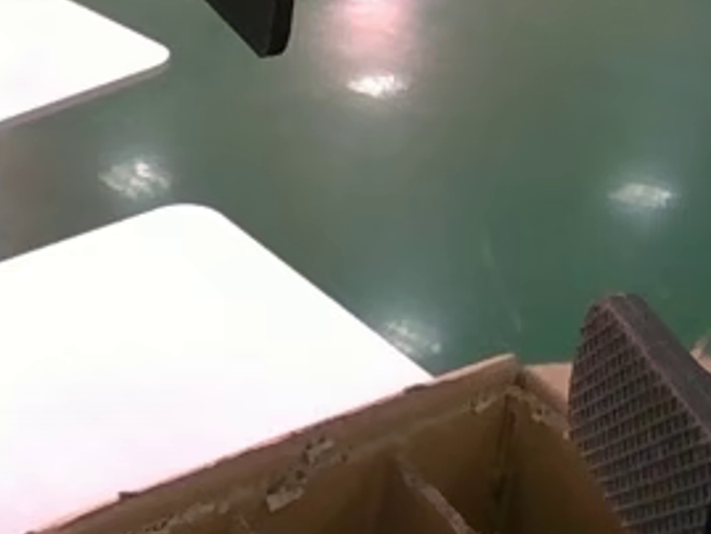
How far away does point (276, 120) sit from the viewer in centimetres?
272.9

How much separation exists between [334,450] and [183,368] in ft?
1.655

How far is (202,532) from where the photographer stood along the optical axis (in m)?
0.499

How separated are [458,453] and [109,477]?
0.406 m

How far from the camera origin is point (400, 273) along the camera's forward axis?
2227 millimetres

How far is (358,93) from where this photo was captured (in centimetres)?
286.4

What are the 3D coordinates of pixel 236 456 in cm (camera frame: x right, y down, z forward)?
(-5.3, 8.2, 49.9)

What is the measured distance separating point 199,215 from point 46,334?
0.833 ft

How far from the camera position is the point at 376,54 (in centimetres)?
304.0

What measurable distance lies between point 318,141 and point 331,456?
2.157 m

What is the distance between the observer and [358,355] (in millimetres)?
1051

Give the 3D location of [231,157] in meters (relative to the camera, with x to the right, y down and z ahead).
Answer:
(-0.283, -0.244, 2.576)

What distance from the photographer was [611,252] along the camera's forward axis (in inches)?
91.47

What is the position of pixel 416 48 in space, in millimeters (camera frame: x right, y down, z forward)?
(143, -567, 3087)

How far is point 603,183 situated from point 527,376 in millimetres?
2017

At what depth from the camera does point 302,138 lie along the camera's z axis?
2651 mm

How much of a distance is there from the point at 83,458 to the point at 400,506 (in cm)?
44.9

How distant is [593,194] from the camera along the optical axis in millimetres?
2508
